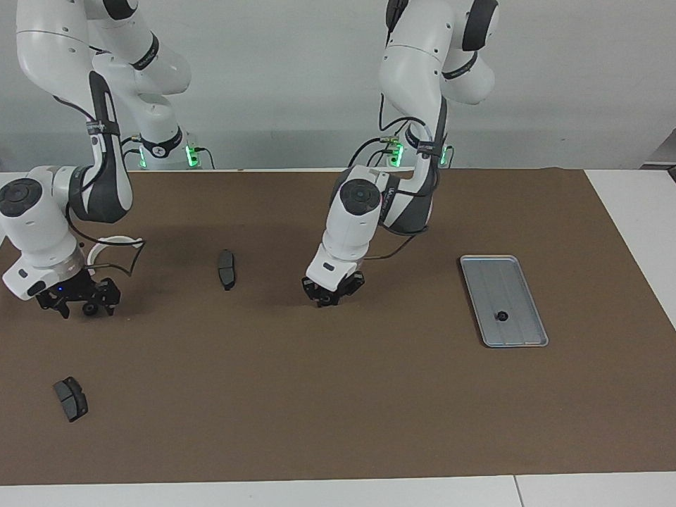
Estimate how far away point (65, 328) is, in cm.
94.3
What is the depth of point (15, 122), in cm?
180.0
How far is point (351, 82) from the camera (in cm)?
173.0
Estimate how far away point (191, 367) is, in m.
0.898
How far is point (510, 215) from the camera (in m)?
1.152
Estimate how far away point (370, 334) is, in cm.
94.9
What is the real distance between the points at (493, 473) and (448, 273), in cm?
43.5
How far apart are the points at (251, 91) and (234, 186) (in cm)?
70.9
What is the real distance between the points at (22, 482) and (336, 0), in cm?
158.4
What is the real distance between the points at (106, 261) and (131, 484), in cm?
51.2
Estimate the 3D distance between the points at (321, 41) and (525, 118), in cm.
99.4
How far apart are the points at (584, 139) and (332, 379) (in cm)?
188.8
